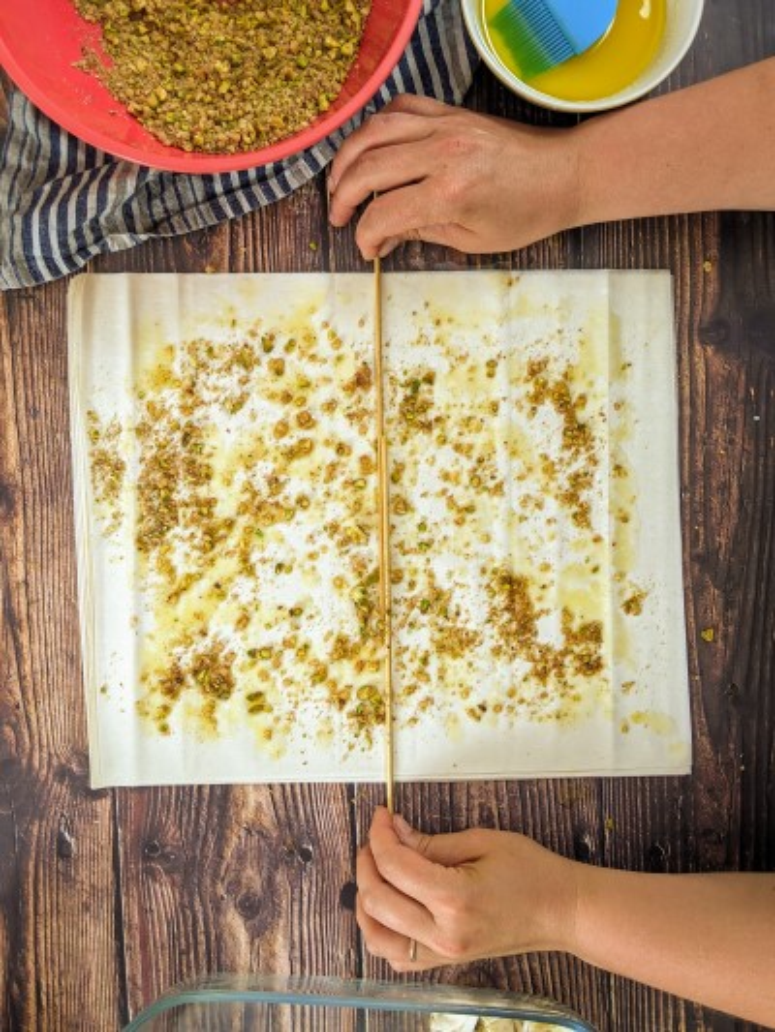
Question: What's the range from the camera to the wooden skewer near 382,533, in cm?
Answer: 85.2 centimetres

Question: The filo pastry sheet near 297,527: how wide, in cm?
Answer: 31.9 centimetres

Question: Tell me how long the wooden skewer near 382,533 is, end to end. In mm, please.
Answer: 291 millimetres

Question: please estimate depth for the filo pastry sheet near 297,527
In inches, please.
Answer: 33.8 inches

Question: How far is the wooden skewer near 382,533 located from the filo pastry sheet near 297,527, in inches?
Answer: 1.8 inches

